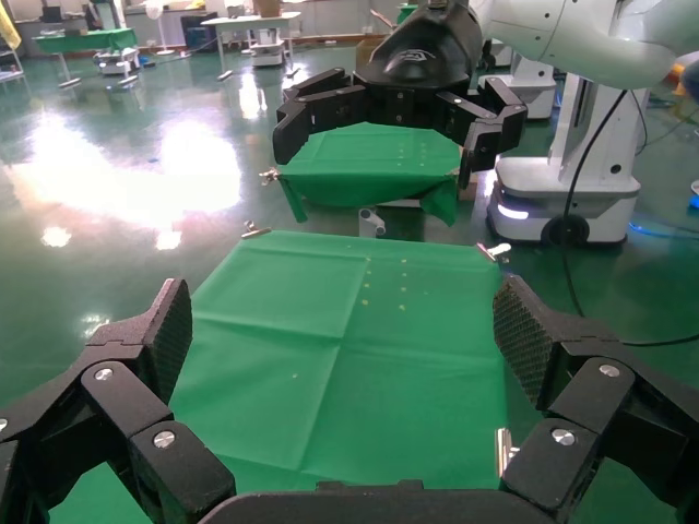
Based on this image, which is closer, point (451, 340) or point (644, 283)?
point (451, 340)

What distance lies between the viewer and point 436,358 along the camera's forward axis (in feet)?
2.53

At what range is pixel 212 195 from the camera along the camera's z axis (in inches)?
113.86

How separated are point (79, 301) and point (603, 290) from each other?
7.084 ft

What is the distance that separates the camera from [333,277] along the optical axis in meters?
0.95

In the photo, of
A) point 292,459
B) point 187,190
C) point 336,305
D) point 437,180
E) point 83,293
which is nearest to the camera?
point 292,459

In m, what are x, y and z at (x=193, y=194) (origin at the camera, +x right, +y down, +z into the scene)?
(-0.969, -0.417, 2.885)

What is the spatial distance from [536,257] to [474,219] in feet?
1.44

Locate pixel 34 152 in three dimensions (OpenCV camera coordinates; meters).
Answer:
(-2.396, -0.838, 3.417)

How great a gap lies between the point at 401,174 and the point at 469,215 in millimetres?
1205

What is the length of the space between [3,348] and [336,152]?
1476 millimetres

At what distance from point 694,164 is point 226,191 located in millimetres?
2879

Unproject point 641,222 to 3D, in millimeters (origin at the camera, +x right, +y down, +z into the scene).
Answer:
(1399, -192, 2395)

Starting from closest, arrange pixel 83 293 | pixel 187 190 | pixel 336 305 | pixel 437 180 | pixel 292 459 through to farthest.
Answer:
pixel 292 459 < pixel 336 305 < pixel 437 180 < pixel 83 293 < pixel 187 190

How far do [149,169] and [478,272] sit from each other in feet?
9.31

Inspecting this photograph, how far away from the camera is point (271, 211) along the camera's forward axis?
8.948 ft

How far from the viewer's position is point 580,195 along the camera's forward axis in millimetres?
2052

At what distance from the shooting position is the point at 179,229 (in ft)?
8.26

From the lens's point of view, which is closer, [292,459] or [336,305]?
[292,459]

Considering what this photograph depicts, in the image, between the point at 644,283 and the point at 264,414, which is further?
the point at 644,283

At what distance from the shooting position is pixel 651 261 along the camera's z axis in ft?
6.88

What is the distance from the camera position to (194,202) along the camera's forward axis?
2.81 metres

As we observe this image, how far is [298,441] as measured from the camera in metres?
0.63
